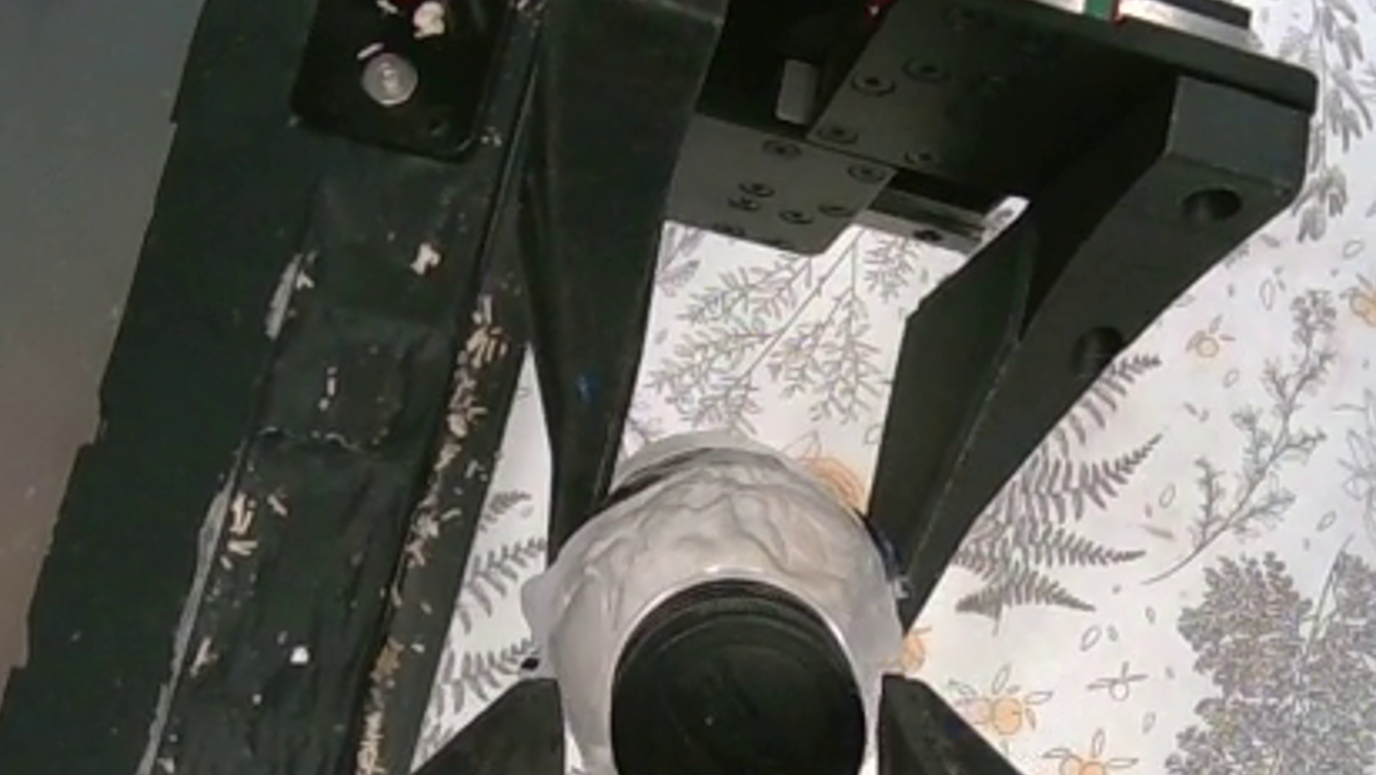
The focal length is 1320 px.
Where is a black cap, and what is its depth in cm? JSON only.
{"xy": [736, 689], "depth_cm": 15.0}
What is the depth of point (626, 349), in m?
0.21
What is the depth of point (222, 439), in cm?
46.6
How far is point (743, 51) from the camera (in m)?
0.20
